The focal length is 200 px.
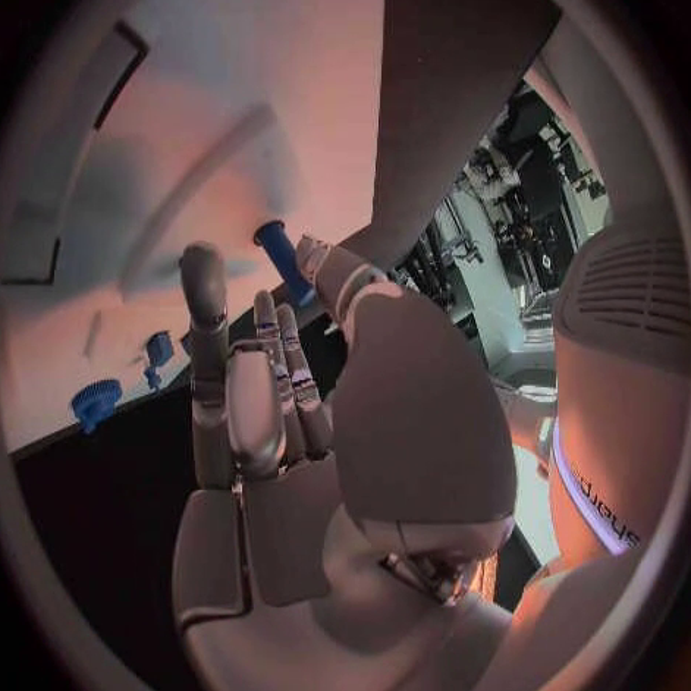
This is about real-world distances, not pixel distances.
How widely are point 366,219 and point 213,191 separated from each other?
0.164 metres

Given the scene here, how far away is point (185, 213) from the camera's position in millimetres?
62

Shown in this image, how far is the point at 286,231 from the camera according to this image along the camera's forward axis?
0.130 meters

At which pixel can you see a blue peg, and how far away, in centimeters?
(278, 256), 10.8 centimeters

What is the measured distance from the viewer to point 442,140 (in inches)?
4.67

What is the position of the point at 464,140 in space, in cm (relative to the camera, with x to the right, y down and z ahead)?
(11.3, -15.4, 12.7)

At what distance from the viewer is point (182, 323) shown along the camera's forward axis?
0.442 ft

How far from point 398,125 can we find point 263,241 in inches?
4.04

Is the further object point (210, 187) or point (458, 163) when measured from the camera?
point (458, 163)

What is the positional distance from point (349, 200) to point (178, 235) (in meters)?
0.126

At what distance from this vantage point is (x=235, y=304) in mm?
184

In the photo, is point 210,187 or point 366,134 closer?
point 210,187

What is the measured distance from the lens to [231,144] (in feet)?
0.174

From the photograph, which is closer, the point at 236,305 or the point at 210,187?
the point at 210,187

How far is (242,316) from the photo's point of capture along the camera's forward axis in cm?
23.3

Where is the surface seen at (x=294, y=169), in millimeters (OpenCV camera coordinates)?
(-27, -74, 87)

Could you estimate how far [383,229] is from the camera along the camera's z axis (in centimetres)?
25.4
